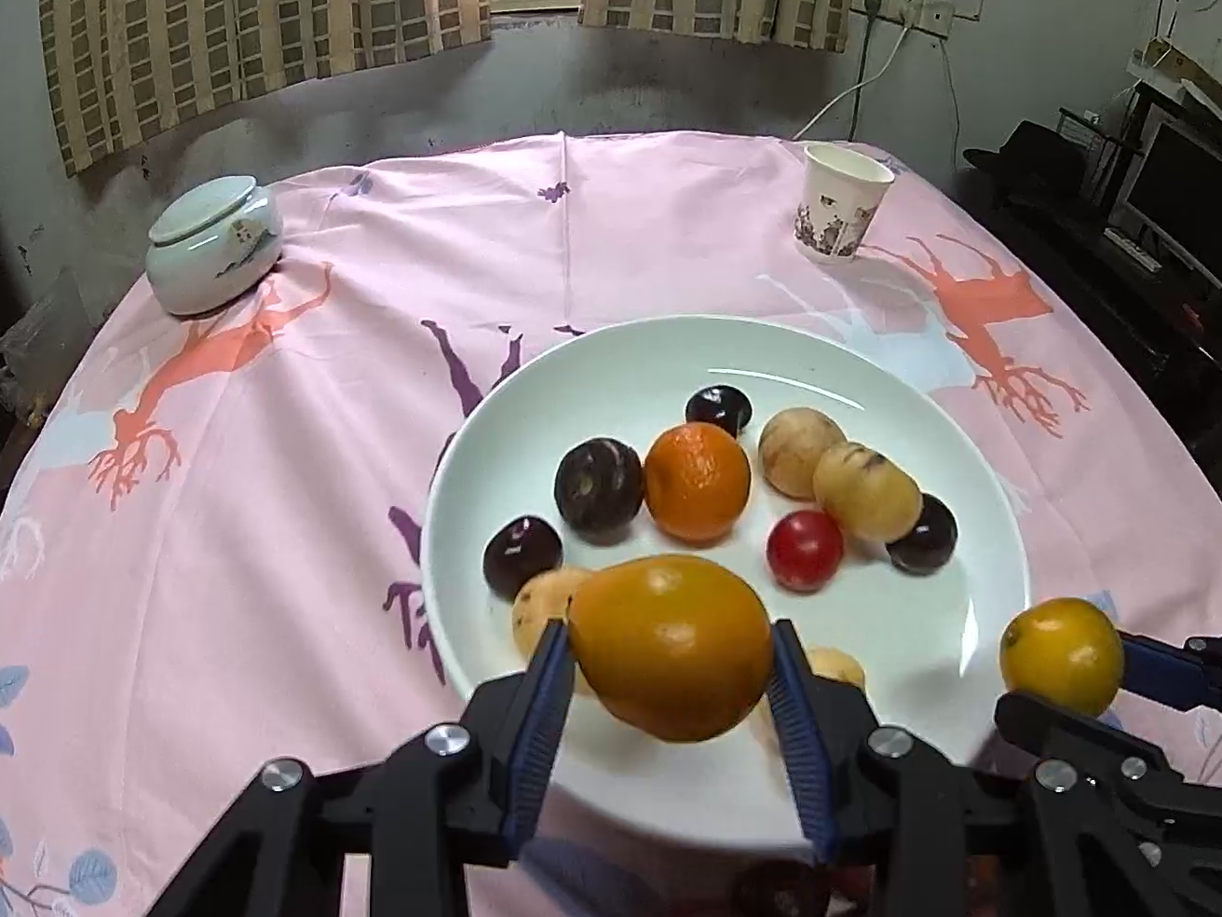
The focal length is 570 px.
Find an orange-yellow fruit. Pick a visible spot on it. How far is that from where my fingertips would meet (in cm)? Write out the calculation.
Where the fingertips would meet: at (665, 635), depth ≈ 13.1 cm
Orange-yellow fruit: at (672, 646), depth ≈ 9.9 cm
Ahead = object depth - fingertip depth = 9.9 - 13.1 = -3.2 cm
Right of the fingertips ≈ 0.1 cm
Down from the fingertips ≈ -0.6 cm
Distance = √(ahead² + right² + down²) = √((-3.2)² + 0.1² + (-0.6)²) = 3.3 cm
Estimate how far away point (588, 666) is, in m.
0.106
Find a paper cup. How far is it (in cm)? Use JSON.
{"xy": [840, 203], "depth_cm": 37.2}
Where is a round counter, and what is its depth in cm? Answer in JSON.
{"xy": [314, 473], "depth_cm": 25.2}
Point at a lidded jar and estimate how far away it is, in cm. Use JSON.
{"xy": [213, 245], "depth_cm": 31.4}
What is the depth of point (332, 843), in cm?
6.2
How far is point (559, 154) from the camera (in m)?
0.500
